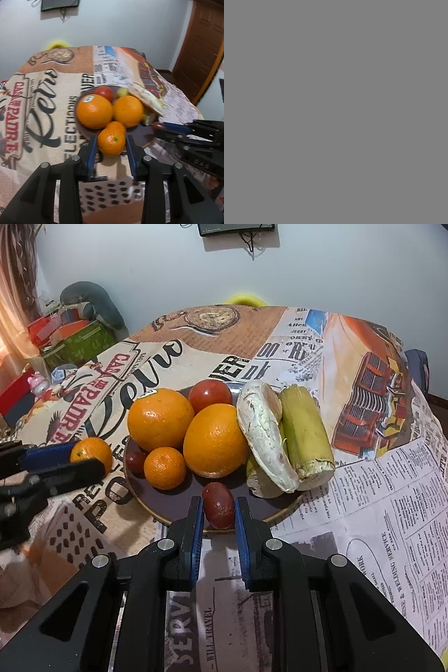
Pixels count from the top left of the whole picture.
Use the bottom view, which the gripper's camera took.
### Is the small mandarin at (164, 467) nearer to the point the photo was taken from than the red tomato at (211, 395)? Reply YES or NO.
YES

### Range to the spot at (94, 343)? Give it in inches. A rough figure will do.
approx. 46 inches

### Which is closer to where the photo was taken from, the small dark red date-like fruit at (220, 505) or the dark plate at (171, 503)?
the small dark red date-like fruit

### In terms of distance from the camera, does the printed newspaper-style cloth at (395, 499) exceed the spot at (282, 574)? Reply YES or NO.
YES

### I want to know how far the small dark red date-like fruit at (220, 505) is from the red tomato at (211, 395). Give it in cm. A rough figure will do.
approx. 13 centimeters

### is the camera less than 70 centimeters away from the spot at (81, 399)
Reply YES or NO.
YES

